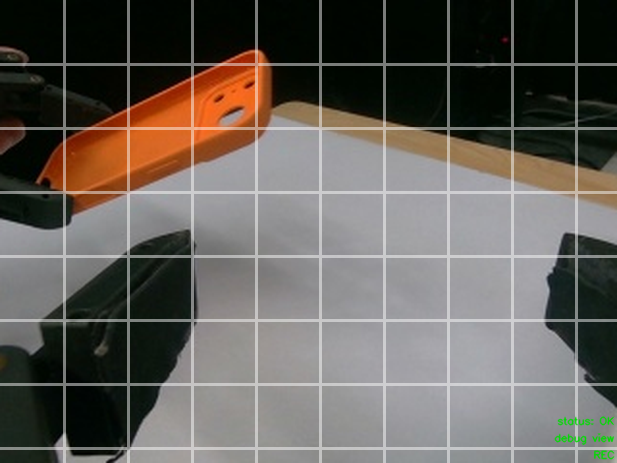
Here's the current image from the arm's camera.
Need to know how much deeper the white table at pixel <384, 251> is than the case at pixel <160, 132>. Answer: about 4.2 inches
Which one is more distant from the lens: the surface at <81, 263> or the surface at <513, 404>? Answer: the surface at <81, 263>
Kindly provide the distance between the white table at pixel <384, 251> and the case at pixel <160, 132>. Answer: about 7.8 inches
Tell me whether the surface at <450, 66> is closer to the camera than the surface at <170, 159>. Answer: no
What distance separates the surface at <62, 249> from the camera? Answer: about 16.8 inches
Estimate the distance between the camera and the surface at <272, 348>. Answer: about 11.5 inches
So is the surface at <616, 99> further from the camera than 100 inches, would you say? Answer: no
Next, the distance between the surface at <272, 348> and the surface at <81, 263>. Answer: about 8.9 inches
